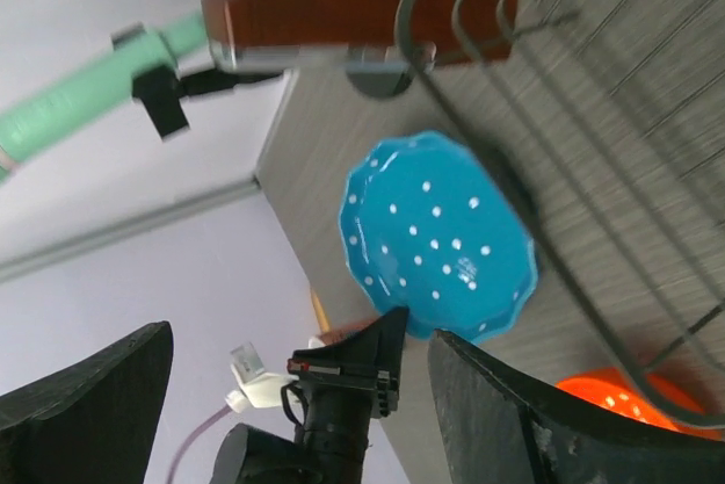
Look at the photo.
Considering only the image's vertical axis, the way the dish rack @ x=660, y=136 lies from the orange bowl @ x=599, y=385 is up.
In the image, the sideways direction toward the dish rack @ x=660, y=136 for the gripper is right.
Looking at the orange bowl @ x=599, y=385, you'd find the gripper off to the left in this shot.
